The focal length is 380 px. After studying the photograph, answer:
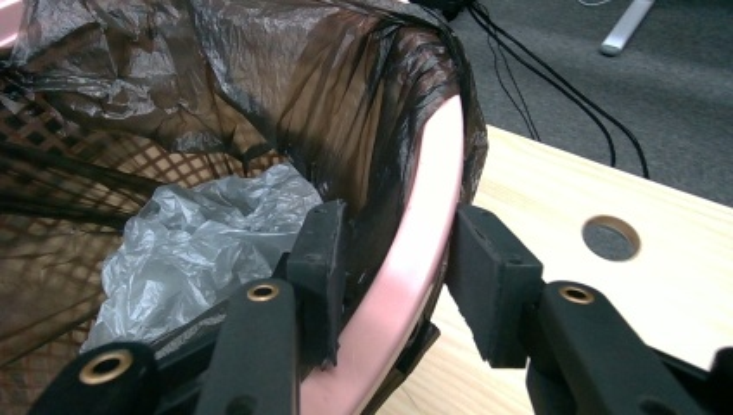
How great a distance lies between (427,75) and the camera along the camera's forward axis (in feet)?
0.329

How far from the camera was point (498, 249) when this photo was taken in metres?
0.073

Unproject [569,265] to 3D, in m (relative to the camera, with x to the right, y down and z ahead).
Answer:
(0.187, 0.054, 0.344)

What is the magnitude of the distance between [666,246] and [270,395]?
41.3cm

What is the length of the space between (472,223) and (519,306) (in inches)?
0.78

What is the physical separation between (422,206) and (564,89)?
150.4cm

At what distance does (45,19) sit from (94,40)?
0.023m

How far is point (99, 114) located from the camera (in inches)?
8.55

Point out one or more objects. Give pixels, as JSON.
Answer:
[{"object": "dark bag", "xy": [286, 95]}]

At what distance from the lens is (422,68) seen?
0.338ft

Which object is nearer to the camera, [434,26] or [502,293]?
[502,293]

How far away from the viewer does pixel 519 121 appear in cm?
128.8

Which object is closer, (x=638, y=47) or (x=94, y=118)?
(x=94, y=118)

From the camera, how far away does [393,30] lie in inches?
4.82

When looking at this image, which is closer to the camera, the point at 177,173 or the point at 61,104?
the point at 61,104

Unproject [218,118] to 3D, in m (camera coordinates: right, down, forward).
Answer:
(-0.089, -0.054, 0.227)

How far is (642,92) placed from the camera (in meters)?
1.291

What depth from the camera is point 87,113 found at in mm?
216
